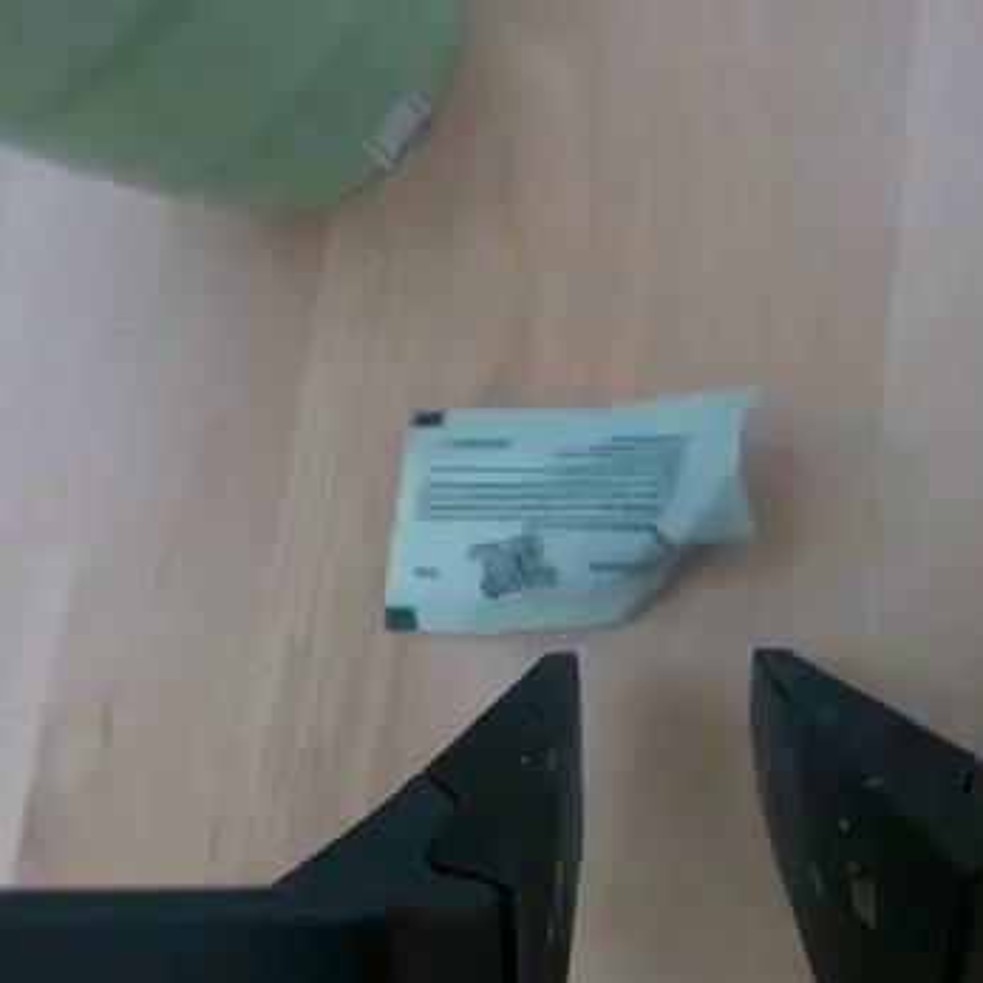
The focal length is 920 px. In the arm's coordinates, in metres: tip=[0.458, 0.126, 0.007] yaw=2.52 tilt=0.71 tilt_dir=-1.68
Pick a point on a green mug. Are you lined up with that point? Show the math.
Green mug: at (230, 100)
Going straight down, the gripper lands at: (681, 685)
Offset right in the picture: about -0.047 m
Offset up in the picture: about 0.074 m
Picture right, in the arm's axes = (cos(yaw), sin(yaw)) = (cos(2.52), sin(2.52)) = (-0.813, 0.582)
Picture up, in the arm's axes = (-sin(yaw), cos(yaw)) = (-0.582, -0.813)
Move = offset right * picture right + offset up * picture up = -0.047 * (-0.813, 0.582) + 0.074 * (-0.582, -0.813) = (-0.005, -0.088) m
New position = tip + move = (0.458, 0.126) + (-0.005, -0.088) = (0.453, 0.038) m
Distance to move = sqrt((-0.005)^2 + (-0.088)^2) = 0.088 m
Lined up (within 0.02 m)? 0.088 >= 0.02, so no
